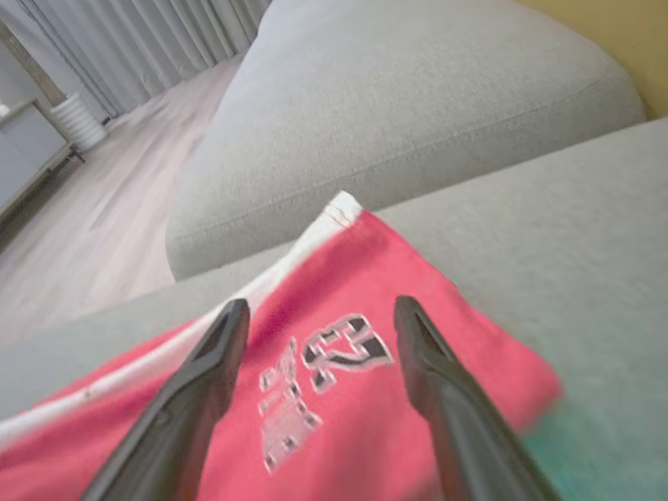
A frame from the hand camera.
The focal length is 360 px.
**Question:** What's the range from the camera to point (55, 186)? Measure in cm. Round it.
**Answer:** Maybe 244 cm.

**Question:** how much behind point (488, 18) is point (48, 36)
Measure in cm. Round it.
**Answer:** Point (48, 36) is farther by 248 cm.

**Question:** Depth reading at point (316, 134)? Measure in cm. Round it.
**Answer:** Its depth is about 42 cm.

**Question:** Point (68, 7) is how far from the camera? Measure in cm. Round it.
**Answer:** Somewhere near 286 cm.

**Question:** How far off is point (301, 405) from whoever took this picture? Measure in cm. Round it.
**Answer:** Approximately 13 cm.

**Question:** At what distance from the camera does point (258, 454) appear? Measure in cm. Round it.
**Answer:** 13 cm.

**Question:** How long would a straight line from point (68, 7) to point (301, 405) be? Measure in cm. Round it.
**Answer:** Around 399 cm, point to point.

